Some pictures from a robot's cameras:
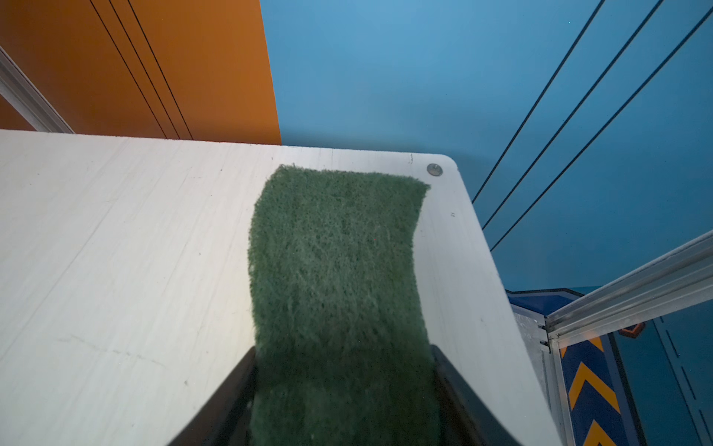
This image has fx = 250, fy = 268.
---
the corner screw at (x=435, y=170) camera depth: 198mm
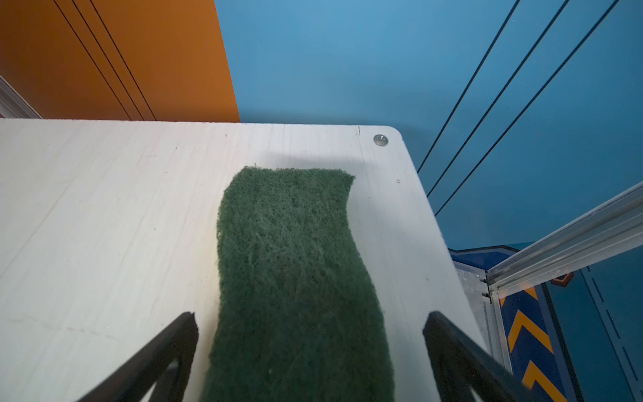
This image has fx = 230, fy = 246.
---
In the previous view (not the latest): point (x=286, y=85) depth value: 344mm
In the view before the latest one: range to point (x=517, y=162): 319mm
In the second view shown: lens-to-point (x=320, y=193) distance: 122mm
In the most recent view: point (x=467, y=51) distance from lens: 244mm
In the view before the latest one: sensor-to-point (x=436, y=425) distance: 82mm
